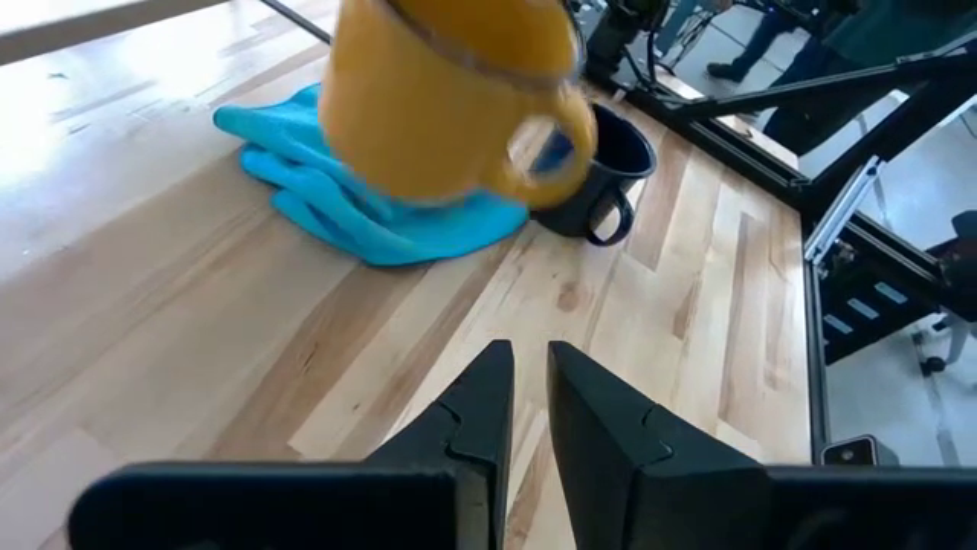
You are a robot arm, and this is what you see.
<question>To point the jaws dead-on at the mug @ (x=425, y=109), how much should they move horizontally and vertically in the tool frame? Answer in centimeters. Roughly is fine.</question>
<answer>The alignment correction needed for the mug @ (x=425, y=109) in the tool frame is 4 cm to the left and 5 cm up.</answer>
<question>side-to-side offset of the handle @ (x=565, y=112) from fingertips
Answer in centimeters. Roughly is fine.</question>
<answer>Roughly 2 cm to the right.</answer>
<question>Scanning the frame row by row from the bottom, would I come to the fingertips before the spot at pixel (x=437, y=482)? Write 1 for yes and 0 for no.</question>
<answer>0.</answer>
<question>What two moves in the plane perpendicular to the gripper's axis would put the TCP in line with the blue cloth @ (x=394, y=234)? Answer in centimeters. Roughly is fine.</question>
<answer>Go 8 cm to the left and 4 cm down.</answer>
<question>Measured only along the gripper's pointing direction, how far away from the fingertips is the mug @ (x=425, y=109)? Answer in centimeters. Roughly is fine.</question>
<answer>11 cm or so.</answer>
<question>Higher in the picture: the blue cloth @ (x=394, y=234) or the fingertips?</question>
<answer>In the picture, the blue cloth @ (x=394, y=234) appears higher than the fingertips.</answer>
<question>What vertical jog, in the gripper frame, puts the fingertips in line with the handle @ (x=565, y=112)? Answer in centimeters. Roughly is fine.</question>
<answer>The gripper's vertical error to the handle @ (x=565, y=112), expressed in its own frame, is 5 cm up.</answer>
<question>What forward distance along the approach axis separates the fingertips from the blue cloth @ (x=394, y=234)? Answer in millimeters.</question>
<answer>About 265 mm along the axis.</answer>
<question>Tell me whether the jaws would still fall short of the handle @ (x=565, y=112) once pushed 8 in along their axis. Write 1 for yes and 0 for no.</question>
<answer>0</answer>
